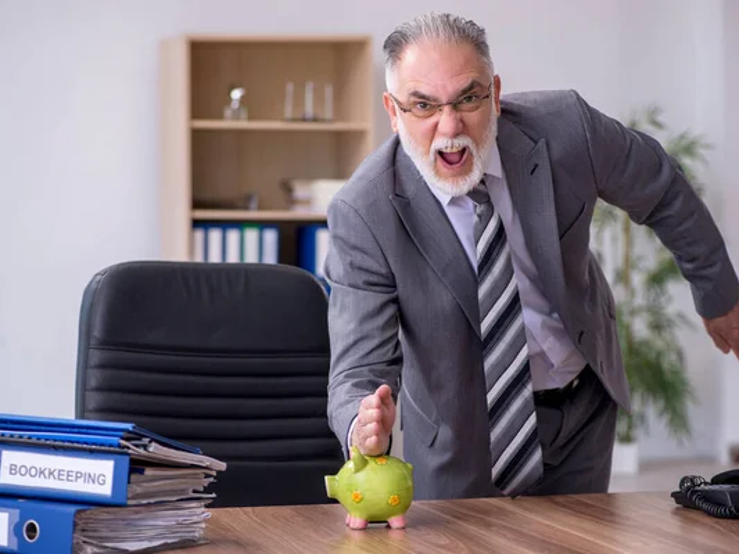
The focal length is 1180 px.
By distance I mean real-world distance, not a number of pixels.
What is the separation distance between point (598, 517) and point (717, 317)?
85 centimetres

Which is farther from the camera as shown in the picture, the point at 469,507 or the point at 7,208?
the point at 7,208

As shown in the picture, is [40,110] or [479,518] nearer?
[479,518]

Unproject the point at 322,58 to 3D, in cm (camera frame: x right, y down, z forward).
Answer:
(-22, -103, 560)

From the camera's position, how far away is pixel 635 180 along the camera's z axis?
227cm

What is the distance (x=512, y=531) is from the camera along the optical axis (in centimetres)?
157

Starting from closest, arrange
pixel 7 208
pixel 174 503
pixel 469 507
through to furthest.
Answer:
pixel 174 503 < pixel 469 507 < pixel 7 208

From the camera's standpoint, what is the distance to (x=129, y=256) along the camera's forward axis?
552 cm

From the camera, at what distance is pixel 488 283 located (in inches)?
81.5

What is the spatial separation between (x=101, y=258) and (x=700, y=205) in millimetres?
3654

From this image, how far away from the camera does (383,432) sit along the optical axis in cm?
157

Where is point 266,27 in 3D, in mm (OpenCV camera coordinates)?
(-485, -1183, 5598)

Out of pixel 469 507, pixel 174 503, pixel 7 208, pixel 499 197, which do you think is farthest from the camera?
pixel 7 208

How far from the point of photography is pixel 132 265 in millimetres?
2338

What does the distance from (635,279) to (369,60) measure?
6.44 feet

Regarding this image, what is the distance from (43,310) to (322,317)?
3315 millimetres

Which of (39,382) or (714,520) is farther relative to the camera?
(39,382)

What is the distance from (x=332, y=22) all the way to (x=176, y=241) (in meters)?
1.34

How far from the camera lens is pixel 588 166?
7.16ft

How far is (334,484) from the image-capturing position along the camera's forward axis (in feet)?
5.22

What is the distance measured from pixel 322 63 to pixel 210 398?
11.4ft

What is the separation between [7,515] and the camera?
136 centimetres

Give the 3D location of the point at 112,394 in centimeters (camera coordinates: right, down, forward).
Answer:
(-49, 22, 226)
